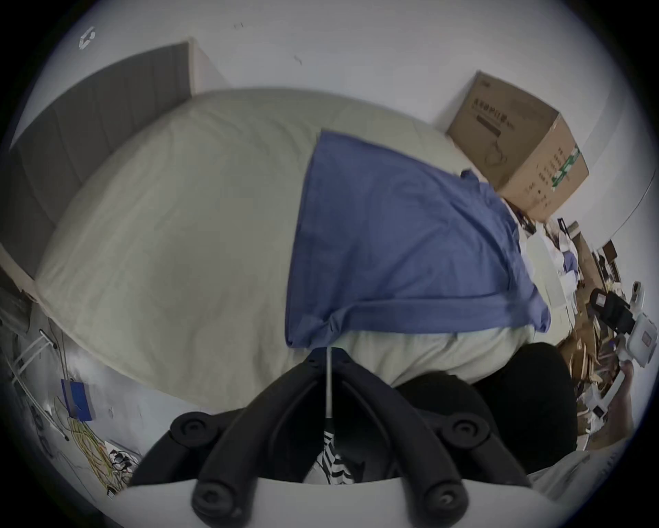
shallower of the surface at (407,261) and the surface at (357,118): The surface at (407,261).
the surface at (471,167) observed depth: 61.4 cm.
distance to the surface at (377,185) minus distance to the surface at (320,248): 9.9 cm.
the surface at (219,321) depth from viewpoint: 18.9 cm.
